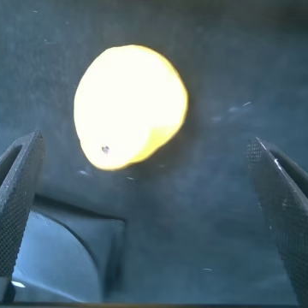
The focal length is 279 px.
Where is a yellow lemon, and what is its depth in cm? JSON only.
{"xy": [129, 102], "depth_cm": 13.6}
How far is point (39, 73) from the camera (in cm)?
19.8
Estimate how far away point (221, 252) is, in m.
0.23
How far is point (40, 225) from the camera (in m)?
0.21
